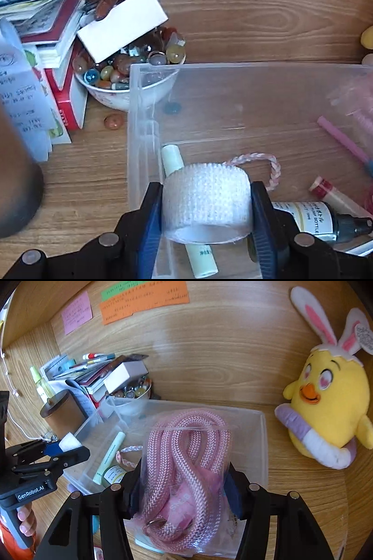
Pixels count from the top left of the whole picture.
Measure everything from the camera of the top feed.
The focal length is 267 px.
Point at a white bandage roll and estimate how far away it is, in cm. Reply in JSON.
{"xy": [206, 207], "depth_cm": 9.2}
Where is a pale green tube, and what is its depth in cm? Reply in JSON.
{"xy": [202, 261], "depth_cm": 15.0}
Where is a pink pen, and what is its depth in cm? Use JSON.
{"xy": [348, 146], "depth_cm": 23.8}
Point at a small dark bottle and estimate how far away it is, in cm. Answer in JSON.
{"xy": [320, 219], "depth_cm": 14.7}
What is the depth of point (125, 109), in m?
0.23
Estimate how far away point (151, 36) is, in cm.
23.9
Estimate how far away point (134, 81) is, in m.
0.17
